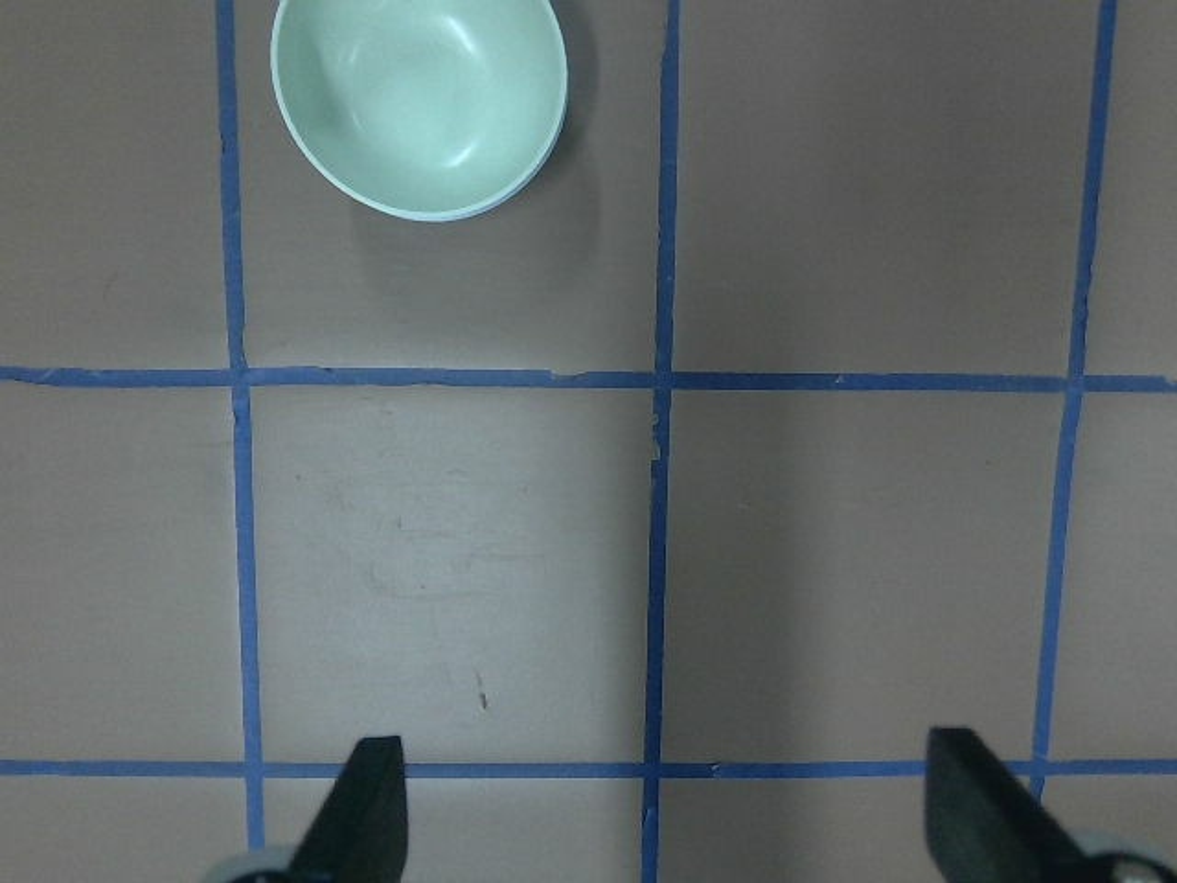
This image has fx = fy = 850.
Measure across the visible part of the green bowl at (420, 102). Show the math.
True size ~ 13.6 cm
Edge pixels: (280, 111), (565, 111)
Size in the image = 565 - 280 = 285 px
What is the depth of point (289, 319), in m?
0.483
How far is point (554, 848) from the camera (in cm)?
52.8
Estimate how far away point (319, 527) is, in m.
0.498
